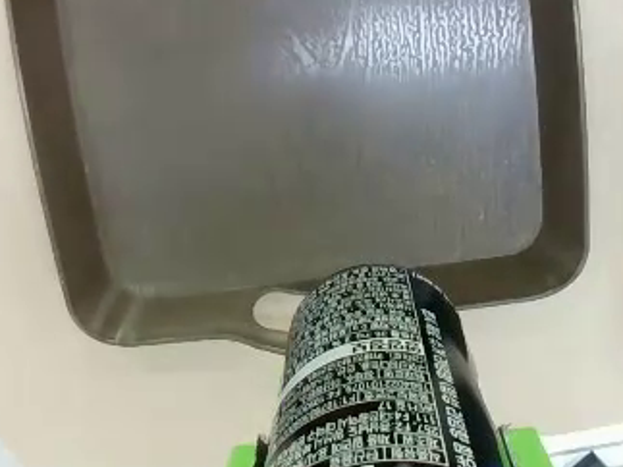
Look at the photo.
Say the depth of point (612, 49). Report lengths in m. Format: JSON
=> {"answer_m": 0.352}
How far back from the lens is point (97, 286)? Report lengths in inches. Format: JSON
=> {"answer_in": 15.3}
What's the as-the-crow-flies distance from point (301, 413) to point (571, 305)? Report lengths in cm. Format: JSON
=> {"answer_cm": 31.4}
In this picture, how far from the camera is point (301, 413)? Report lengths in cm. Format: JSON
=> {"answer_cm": 12.7}
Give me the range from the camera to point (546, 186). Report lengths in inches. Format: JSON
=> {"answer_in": 14.7}
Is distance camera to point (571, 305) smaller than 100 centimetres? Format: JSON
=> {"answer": true}
